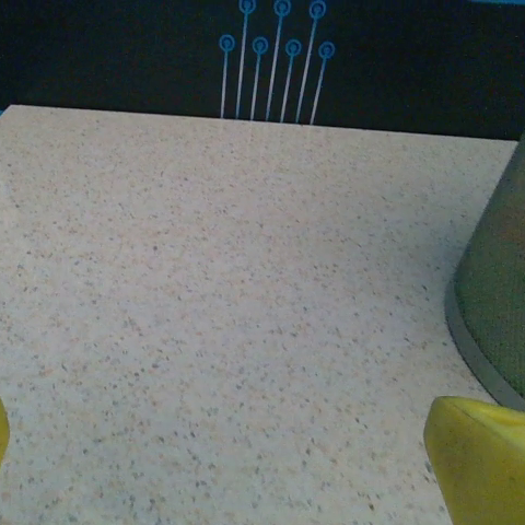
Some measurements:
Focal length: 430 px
Operator: fingertips—the bin located at (x=515, y=252) distance (centimetres)? Number only.
Robot: 22.4
